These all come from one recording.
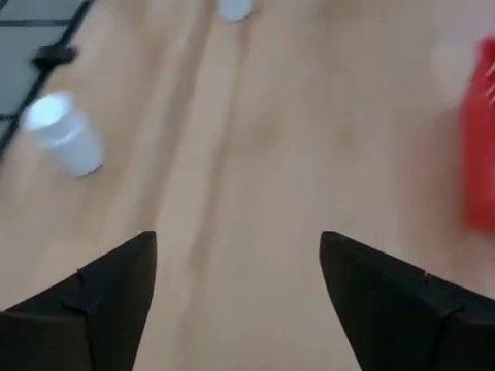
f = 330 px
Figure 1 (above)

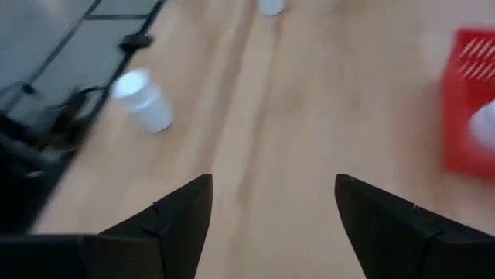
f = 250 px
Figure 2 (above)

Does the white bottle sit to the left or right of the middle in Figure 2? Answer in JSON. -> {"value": "left"}
